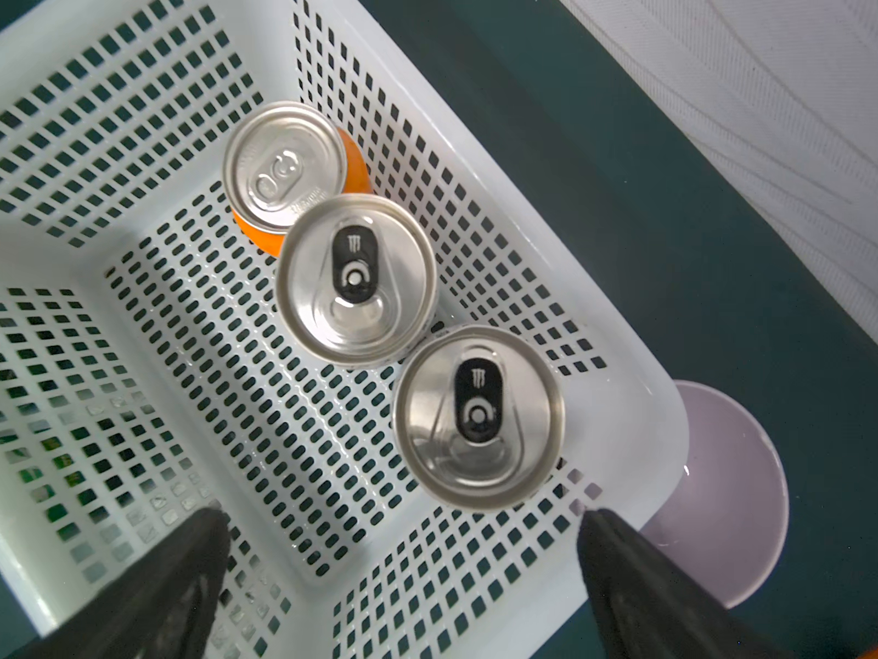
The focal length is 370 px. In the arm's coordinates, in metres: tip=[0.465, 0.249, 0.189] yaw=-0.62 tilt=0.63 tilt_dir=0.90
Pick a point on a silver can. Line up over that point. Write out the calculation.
Silver can: pixel (478, 403)
Spot straight below the gripper: (389, 441)
Offset right in the picture ≈ 0.027 m
Offset up in the picture ≈ 0.030 m
Picture right, in the arm's axes = (cos(yaw), sin(yaw)) = (cos(-0.62), sin(-0.62)) = (0.814, -0.581)
Picture up, in the arm's axes = (-sin(yaw), cos(yaw)) = (0.581, 0.814)
Move = offset right × picture right + offset up × picture up = 0.027 × (0.814, -0.581) + 0.030 × (0.581, 0.814) = (0.039, 0.009) m
New position = tip + move = (0.465, 0.249) + (0.039, 0.009) = (0.504, 0.258) m
Distance to move = √(0.039² + 0.009²) = 0.040 m
Lined up before moving (within 0.02 m)? 0.040 ≥ 0.02, so no
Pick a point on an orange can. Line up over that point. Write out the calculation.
Orange can: pixel (292, 158)
Spot straight below the gripper: (389, 441)
Offset right in the picture ≈ -0.044 m
Offset up in the picture ≈ 0.126 m
Picture right, in the arm's axes = (cos(yaw), sin(yaw)) = (cos(-0.62), sin(-0.62)) = (0.814, -0.581)
Picture up, in the arm's axes = (-sin(yaw), cos(yaw)) = (0.581, 0.814)
Move = offset right × picture right + offset up × picture up = -0.044 × (0.814, -0.581) + 0.126 × (0.581, 0.814) = (0.037, 0.128) m
New position = tip + move = (0.465, 0.249) + (0.037, 0.128) = (0.502, 0.377) m
Distance to move = √(0.037² + 0.128²) = 0.133 m
Lined up before moving (within 0.02 m)? 0.133 ≥ 0.02, so no
